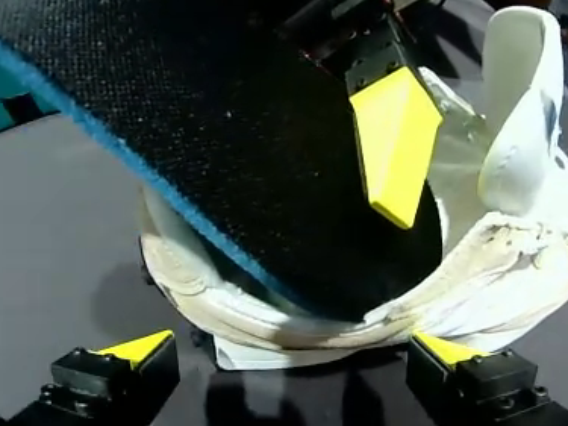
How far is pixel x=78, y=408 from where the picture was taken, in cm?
about 5 cm

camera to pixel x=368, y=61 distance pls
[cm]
about 9 cm

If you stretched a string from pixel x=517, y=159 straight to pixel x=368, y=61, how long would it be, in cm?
about 6 cm

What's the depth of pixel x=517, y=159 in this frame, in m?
about 0.07 m

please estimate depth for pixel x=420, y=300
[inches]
about 4 in

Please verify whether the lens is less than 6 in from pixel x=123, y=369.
yes

